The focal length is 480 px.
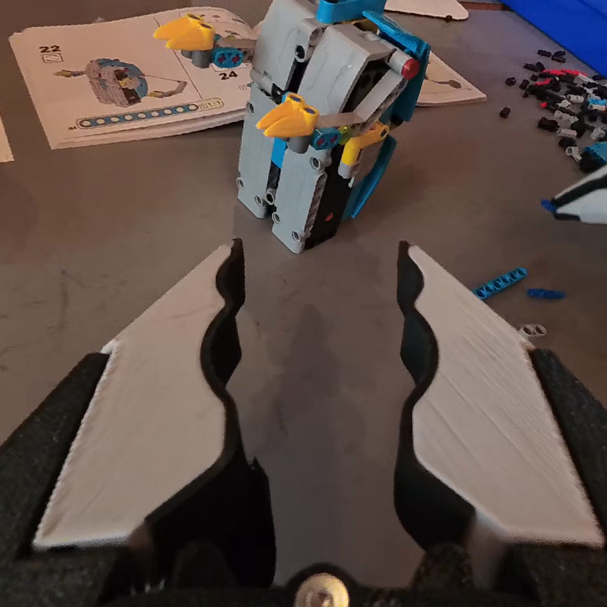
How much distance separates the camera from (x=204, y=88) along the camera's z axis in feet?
1.076

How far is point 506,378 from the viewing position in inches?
3.34

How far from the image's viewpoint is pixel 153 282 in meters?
0.238

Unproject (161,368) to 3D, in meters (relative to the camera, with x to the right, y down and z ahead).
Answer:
(-0.026, 0.011, 0.090)

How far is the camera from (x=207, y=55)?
20.1 centimetres

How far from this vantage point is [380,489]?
0.198 m

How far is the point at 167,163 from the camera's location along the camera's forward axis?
29.3cm

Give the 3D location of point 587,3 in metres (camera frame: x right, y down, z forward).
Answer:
(0.331, -0.350, 0.532)

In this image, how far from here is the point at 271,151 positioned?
0.795 feet

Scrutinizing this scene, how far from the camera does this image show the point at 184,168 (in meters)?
0.294

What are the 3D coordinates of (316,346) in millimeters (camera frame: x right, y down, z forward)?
(7, 20, 235)

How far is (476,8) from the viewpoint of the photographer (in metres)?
0.600
